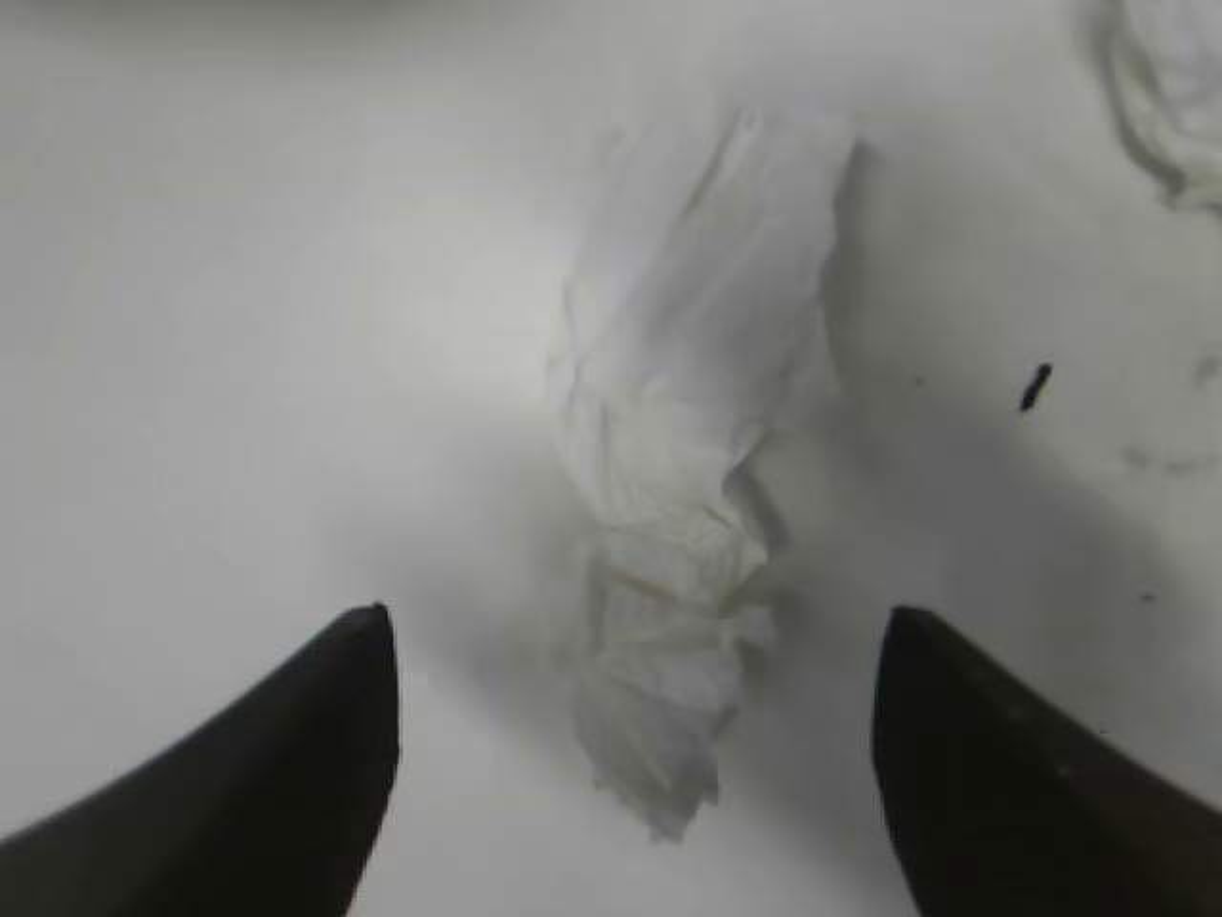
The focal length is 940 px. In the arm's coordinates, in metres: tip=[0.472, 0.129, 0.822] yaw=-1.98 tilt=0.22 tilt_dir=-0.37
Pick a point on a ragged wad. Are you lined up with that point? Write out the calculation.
Ragged wad: pixel (688, 480)
Going straight down, the gripper lands at: (627, 551)
Error right in the image ≈ 0.011 m
Error up in the image ≈ 0.014 m
Image right, in the arm's axes = (cos(yaw), sin(yaw)) = (cos(-1.98), sin(-1.98)) = (-0.398, -0.917)
Image up, in the arm's axes = (-sin(yaw), cos(yaw)) = (0.917, -0.398)
Move = error right × image right + error up × image up = 0.011 × (-0.398, -0.917) + 0.014 × (0.917, -0.398) = (0.008, -0.016) m
New position = tip + move = (0.472, 0.129) + (0.008, -0.016) = (0.480, 0.113) m
Length of the move = √(0.008² + (-0.016)²) = 0.018 m
Lined up (within 0.02 m)? 0.018 < 0.02, so yes
